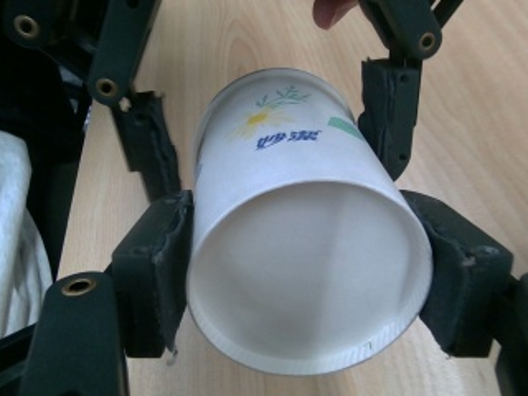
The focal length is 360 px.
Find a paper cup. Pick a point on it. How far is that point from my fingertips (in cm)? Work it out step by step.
Where the fingertips would meet: at (292, 225), depth ≈ 11.2 cm
Paper cup: at (311, 269), depth ≈ 7.4 cm
Forward = object depth - fingertip depth = 7.4 - 11.2 = -3.8 cm
Right of the fingertips ≈ 0.1 cm
Down from the fingertips ≈ 0.6 cm
Straight-line distance = √(forward² + right² + down²) = √((-3.8)² + 0.1² + 0.6²) = 3.8 cm
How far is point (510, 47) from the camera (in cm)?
24.7
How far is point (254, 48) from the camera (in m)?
0.292
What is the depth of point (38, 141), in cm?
31.9
